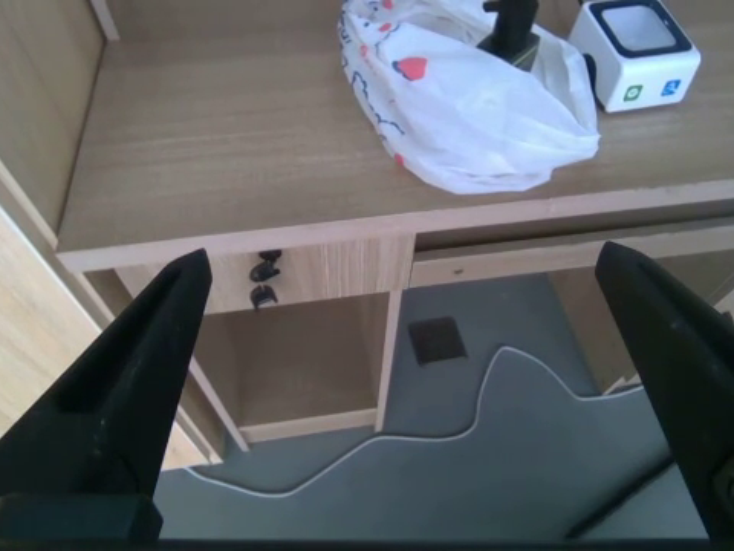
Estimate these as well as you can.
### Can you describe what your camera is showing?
Between two black gripper fingers, I see a light wooden desk holding a patterned white bag and a small white boxy device, with drawers and an open compartment below and a cable on the grey floor.

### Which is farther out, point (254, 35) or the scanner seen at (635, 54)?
point (254, 35)

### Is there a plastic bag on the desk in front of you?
Yes, there is.

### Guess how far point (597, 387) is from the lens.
approximately 1.10 m

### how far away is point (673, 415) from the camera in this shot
approximately 0.10 m

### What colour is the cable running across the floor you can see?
White.

